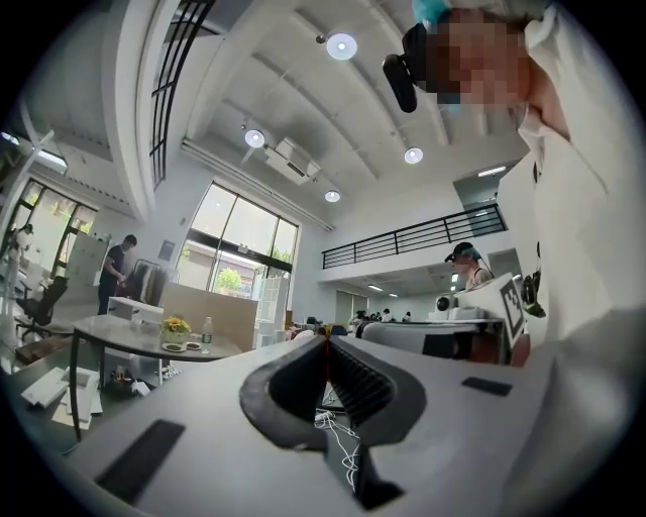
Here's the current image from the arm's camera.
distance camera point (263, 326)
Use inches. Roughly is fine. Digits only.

135

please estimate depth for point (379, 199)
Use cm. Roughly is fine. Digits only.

536

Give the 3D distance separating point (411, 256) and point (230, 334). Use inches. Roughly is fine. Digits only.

171

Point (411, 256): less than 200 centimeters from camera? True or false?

false

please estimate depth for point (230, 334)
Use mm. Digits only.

1410

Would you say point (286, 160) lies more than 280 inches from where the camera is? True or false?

false

